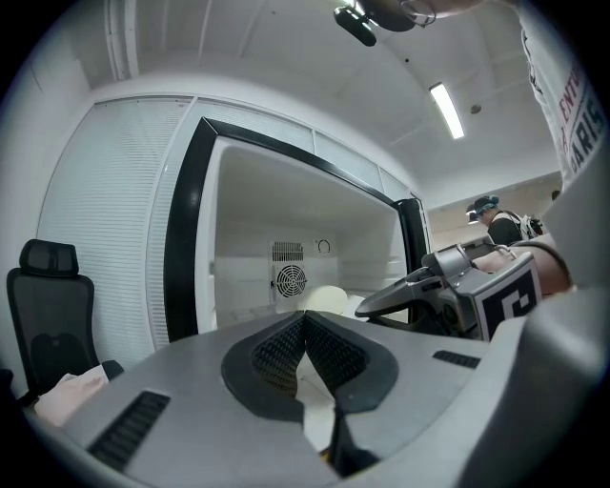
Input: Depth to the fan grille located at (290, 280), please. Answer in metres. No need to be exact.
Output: 0.33 metres
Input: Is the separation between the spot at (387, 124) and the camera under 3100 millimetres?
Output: yes
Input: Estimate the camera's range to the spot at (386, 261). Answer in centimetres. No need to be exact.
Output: 32 centimetres
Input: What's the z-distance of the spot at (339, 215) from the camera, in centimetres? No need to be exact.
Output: 30 centimetres
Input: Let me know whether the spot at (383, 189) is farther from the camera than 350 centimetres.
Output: no
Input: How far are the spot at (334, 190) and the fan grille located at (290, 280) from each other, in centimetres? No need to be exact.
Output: 22 centimetres
